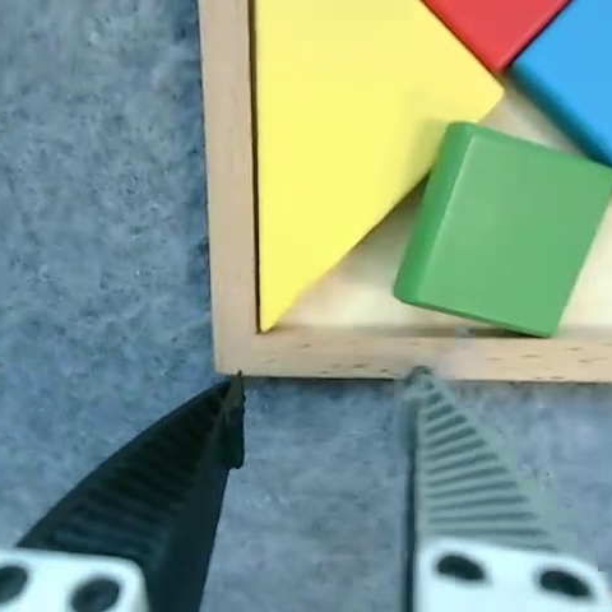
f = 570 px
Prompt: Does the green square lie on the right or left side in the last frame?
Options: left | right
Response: right

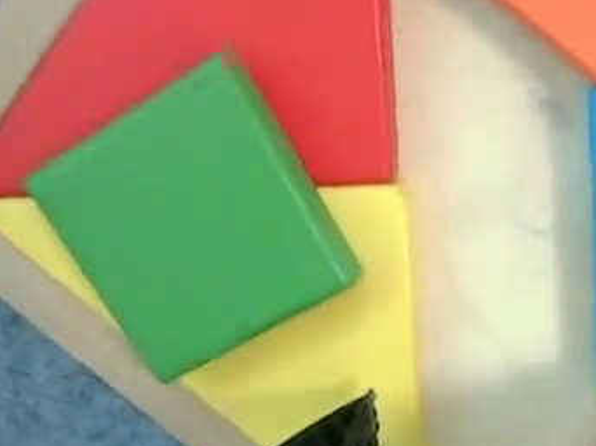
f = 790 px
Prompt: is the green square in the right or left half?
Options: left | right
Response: left

